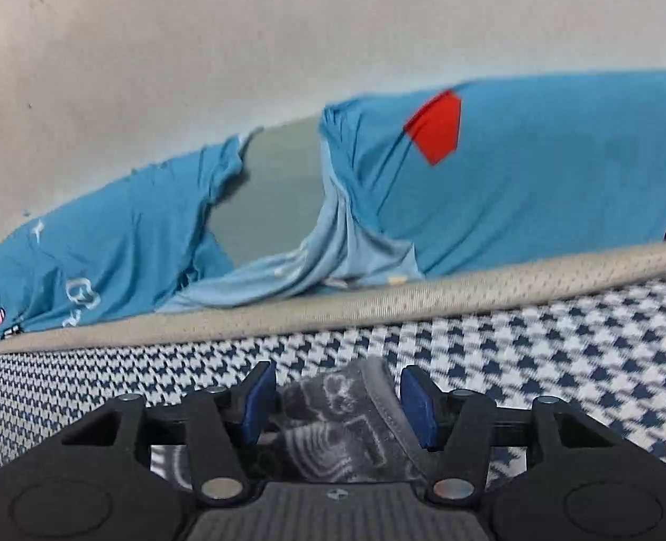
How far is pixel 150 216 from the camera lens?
1.287 ft

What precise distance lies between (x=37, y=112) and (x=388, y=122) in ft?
1.710

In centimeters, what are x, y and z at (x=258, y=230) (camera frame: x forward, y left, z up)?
(36.8, 6.9, 3.8)

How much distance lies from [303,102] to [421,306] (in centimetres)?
23.7

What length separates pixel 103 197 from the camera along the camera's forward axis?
1.378 ft

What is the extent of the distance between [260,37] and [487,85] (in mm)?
232

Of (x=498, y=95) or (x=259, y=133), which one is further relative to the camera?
(x=259, y=133)

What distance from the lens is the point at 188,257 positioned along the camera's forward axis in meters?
0.380

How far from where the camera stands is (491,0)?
0.296m

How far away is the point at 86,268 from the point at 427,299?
0.410 metres

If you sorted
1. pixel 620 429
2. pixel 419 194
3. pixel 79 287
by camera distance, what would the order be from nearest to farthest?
pixel 620 429, pixel 419 194, pixel 79 287

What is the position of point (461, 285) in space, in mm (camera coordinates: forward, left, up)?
(314, -105, -12)

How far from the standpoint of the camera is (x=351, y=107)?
334 mm

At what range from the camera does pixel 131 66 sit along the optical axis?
393mm

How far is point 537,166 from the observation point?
0.952 feet

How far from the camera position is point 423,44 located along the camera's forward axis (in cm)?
33.4

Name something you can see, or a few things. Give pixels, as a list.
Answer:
- garment (339, 421)

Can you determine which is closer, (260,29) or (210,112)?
(260,29)
